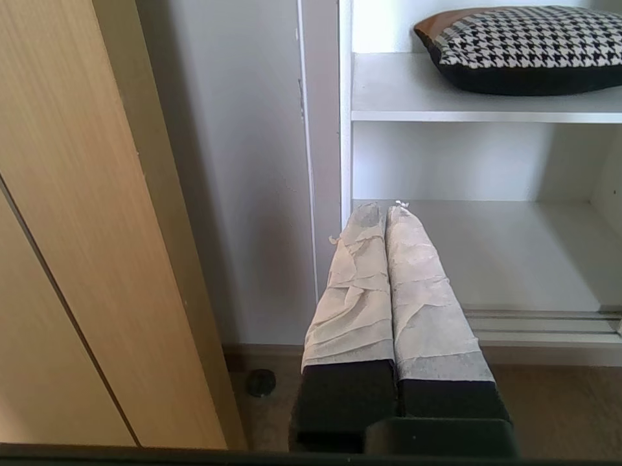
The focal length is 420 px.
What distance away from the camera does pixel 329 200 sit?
2.186 feet

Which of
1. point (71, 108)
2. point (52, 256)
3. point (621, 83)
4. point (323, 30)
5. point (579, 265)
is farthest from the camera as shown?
point (579, 265)

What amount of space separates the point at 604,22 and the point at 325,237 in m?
0.628

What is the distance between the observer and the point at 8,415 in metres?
0.585

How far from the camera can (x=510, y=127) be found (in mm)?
1152

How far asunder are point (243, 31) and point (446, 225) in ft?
2.838

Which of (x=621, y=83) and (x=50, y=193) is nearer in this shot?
(x=50, y=193)

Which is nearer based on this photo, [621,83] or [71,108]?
[71,108]

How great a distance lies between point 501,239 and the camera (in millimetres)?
1141

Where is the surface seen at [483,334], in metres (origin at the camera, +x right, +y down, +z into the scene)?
(0.367, 0.217, 0.871)

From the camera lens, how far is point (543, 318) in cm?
89.9

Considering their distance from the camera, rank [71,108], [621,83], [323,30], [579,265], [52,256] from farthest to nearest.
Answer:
[579,265] > [621,83] > [323,30] > [52,256] > [71,108]

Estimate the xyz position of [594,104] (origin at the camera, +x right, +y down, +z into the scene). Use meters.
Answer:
(0.497, -0.226, 0.705)

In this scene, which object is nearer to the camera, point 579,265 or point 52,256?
point 52,256

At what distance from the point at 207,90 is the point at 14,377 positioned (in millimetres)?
415

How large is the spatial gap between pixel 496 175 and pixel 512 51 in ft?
2.040

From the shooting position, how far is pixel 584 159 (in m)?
1.187

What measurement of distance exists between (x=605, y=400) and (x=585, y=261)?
14.65 inches

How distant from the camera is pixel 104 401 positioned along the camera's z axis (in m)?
0.507

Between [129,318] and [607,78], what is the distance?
805 mm

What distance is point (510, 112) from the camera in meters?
0.690

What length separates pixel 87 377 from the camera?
18.65 inches

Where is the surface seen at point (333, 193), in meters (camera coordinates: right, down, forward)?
(0.037, -0.062, 0.657)
